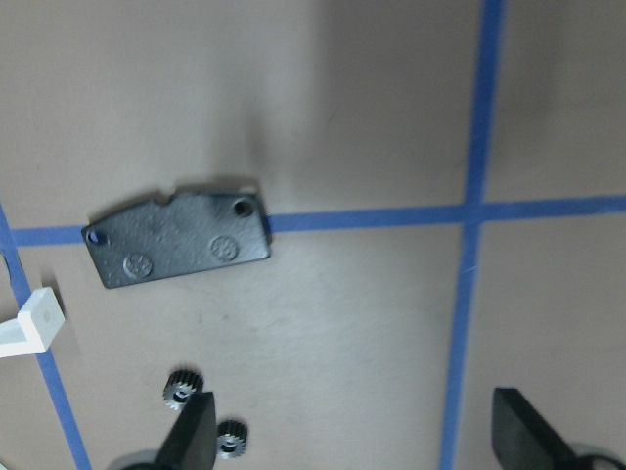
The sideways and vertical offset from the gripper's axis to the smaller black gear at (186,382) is 86 mm left and 36 mm down.
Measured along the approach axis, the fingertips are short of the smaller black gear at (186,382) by 93 mm.
